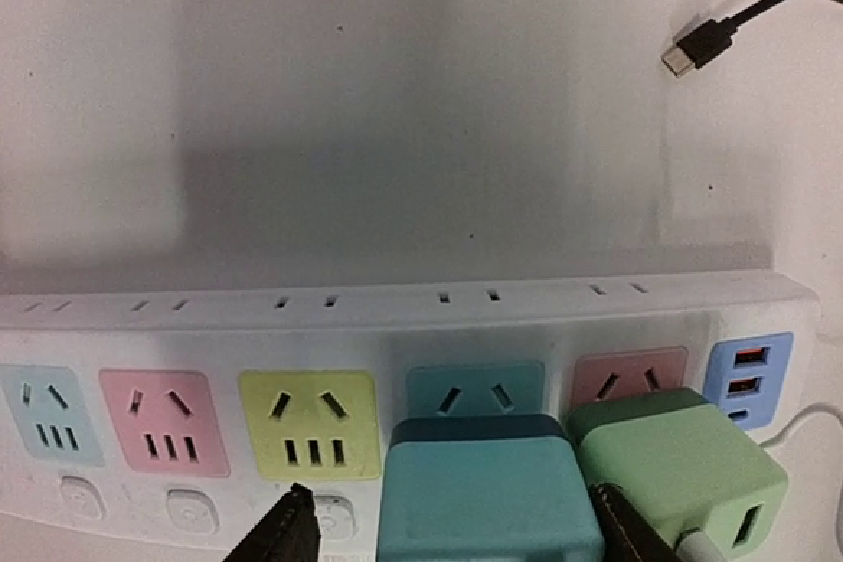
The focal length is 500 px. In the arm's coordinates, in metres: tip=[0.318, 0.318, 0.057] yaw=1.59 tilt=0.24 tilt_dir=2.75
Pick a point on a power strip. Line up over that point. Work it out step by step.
Power strip: pixel (209, 348)
Where the gripper would land: (447, 518)
Gap right in the picture ≈ -0.055 m
Gap up in the picture ≈ 0.027 m
Picture right, in the arm's axes = (cos(yaw), sin(yaw)) = (cos(1.59), sin(1.59)) = (-0.019, 1.000)
Picture up, in the arm's axes = (-sin(yaw), cos(yaw)) = (-1.000, -0.019)
Move = gap right × picture right + gap up × picture up = -0.055 × (-0.019, 1.000) + 0.027 × (-1.000, -0.019) = (-0.026, -0.056) m
New position = tip + move = (0.318, 0.318) + (-0.026, -0.056) = (0.292, 0.262) m
Length of the move = √((-0.026)² + (-0.056)²) = 0.062 m
Already lined up (within 0.02 m)? 0.062 ≥ 0.02, so no
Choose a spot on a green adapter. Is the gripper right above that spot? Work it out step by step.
Green adapter: pixel (686, 467)
Where the gripper would land: (447, 518)
Gap right in the picture ≈ 0.052 m
Gap up in the picture ≈ 0.006 m
Picture right, in the arm's axes = (cos(yaw), sin(yaw)) = (cos(1.59), sin(1.59)) = (-0.019, 1.000)
Picture up, in the arm's axes = (-sin(yaw), cos(yaw)) = (-1.000, -0.019)
Move = gap right × picture right + gap up × picture up = 0.052 × (-0.019, 1.000) + 0.006 × (-1.000, -0.019) = (-0.007, 0.052) m
New position = tip + move = (0.318, 0.318) + (-0.007, 0.052) = (0.311, 0.370) m
Length of the move = √((-0.007)² + 0.052²) = 0.052 m
Lined up (within 0.02 m)? 0.052 ≥ 0.02, so no
